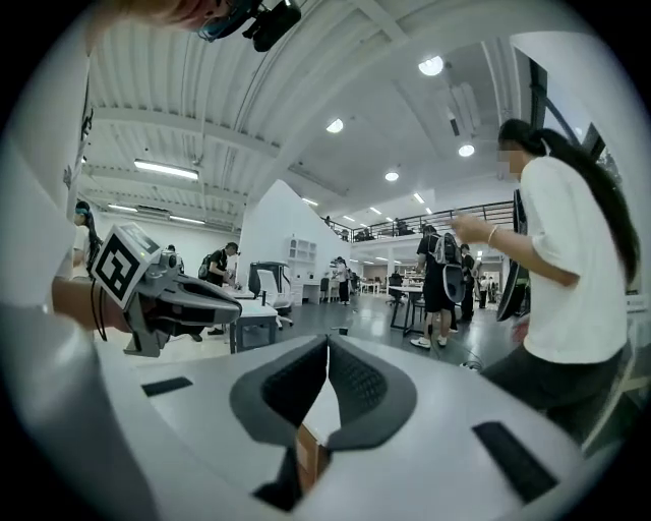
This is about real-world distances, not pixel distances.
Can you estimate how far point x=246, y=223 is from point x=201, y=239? Roughly 2.95 m.
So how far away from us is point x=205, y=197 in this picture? Roughly 3.38 m.
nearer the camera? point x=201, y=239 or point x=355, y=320 Point x=355, y=320.
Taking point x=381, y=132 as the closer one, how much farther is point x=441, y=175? Roughly 0.71 m.
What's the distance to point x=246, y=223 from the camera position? Roughly 3.16 m.
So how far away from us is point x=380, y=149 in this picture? Roughly 5.01 m.
